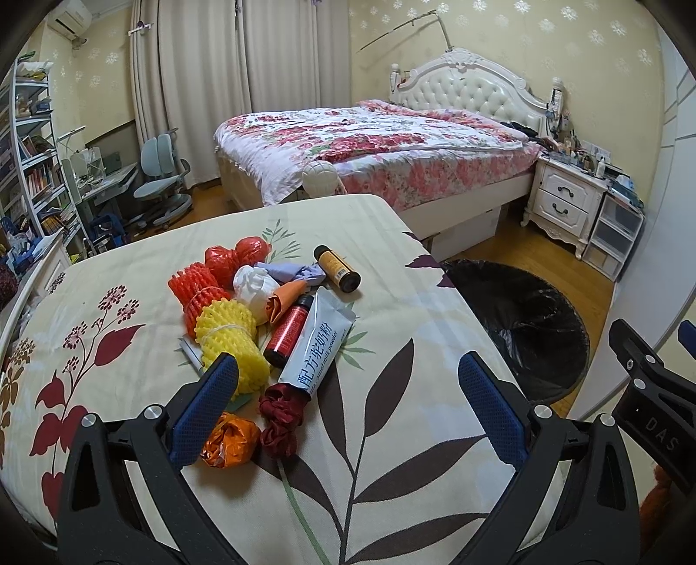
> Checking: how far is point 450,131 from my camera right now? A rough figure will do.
roughly 116cm
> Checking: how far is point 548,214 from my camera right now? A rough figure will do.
roughly 142cm
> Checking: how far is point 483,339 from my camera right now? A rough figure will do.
roughly 22cm
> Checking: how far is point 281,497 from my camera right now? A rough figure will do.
roughly 12cm
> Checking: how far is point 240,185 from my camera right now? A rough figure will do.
roughly 157cm
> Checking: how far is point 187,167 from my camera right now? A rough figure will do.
roughly 193cm
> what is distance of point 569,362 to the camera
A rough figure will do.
roughly 28cm
